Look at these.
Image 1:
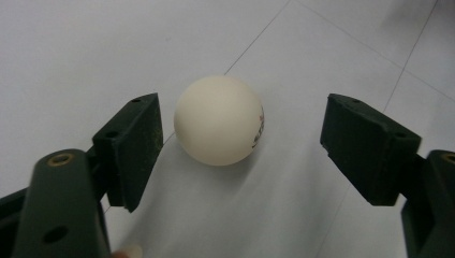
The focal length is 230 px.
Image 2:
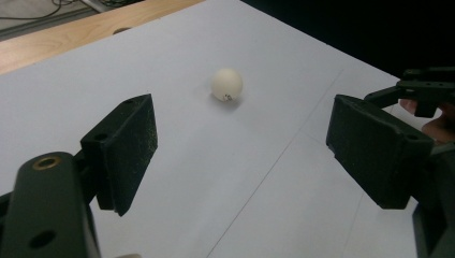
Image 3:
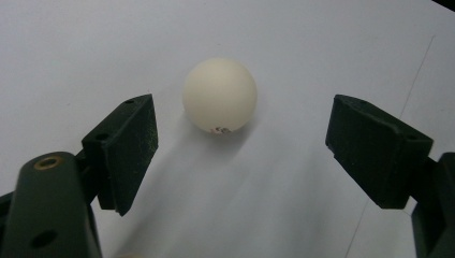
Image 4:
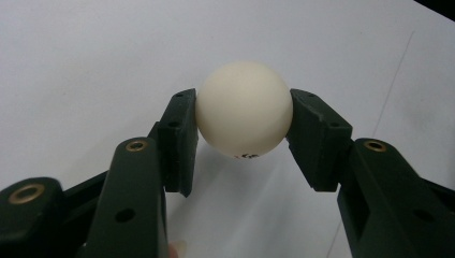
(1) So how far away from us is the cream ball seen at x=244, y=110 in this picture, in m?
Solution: ~0.078 m.
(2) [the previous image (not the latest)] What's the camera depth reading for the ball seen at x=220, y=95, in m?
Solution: ~0.107 m.
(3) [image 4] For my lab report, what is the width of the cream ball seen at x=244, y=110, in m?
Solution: ~0.037 m.
